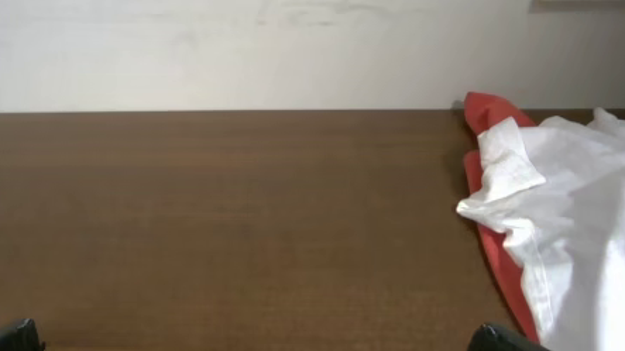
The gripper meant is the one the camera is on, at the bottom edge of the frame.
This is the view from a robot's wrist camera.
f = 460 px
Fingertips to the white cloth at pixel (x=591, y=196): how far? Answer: 0.361 m
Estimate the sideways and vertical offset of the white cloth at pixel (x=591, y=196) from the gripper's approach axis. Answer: right: 0.257 m; down: 0.087 m
